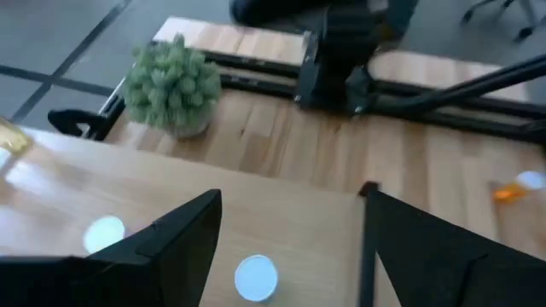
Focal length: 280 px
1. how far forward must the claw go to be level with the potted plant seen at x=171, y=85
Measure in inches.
11.3 inches
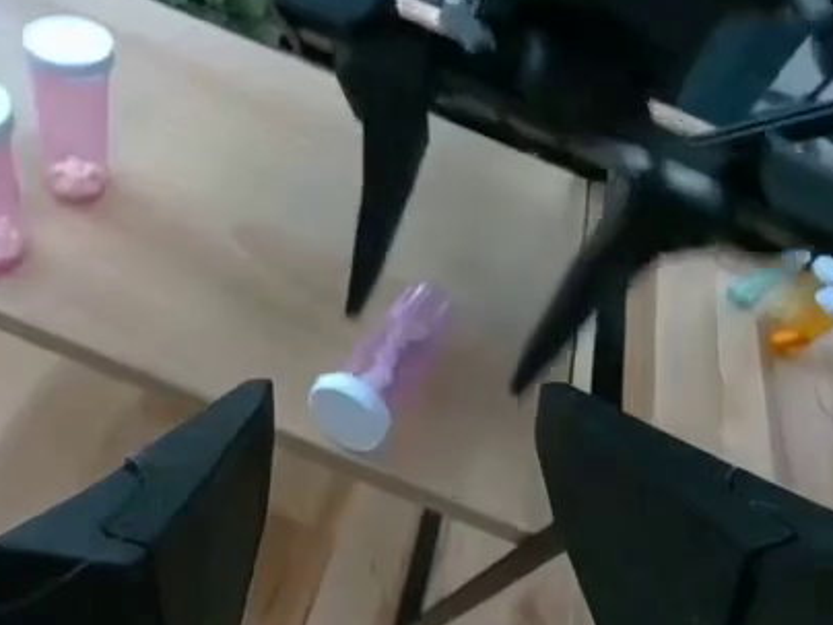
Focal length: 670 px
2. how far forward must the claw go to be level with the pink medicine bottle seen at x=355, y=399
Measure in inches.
3.5 inches
